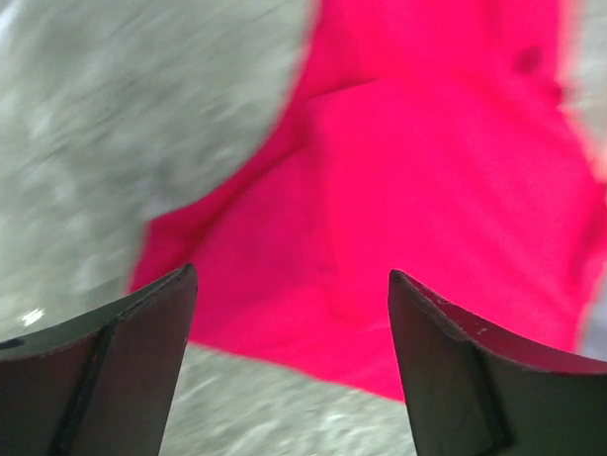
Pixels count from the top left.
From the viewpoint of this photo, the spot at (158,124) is 18 centimeters away.
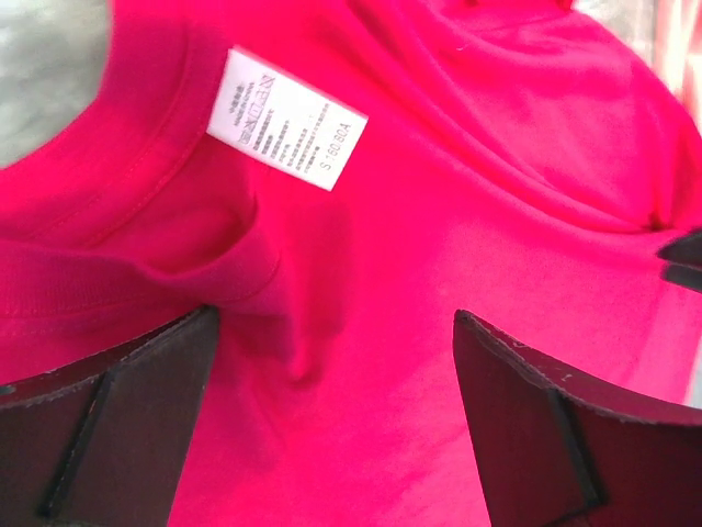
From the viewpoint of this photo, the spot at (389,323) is 19 centimeters away.
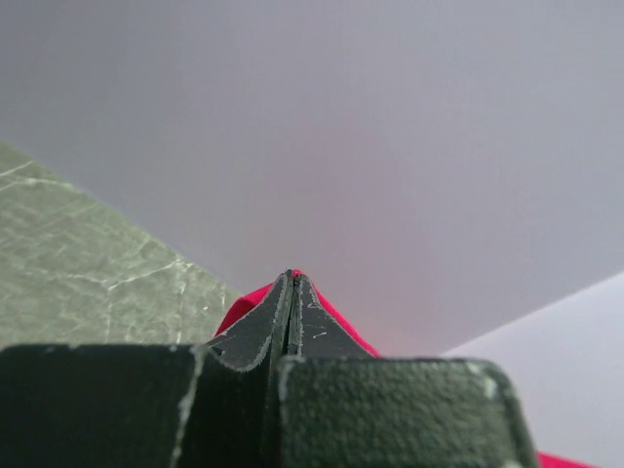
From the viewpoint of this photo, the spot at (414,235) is 78 centimeters away.
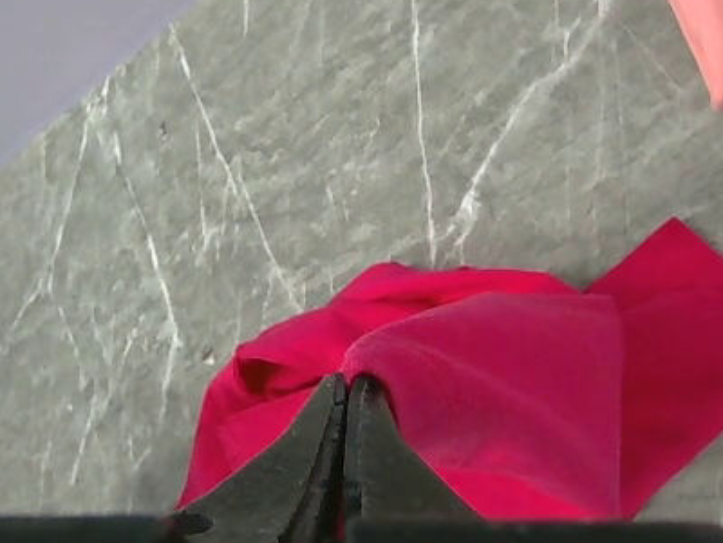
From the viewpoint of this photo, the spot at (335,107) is 50 centimeters away.
